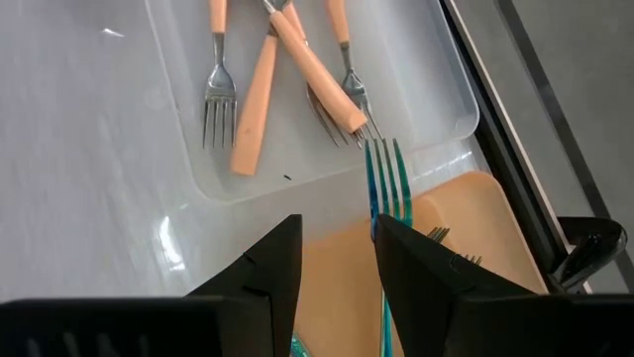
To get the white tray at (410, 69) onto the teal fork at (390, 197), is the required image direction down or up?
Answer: down
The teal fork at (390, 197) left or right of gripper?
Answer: right
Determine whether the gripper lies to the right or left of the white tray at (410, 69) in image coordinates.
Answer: left
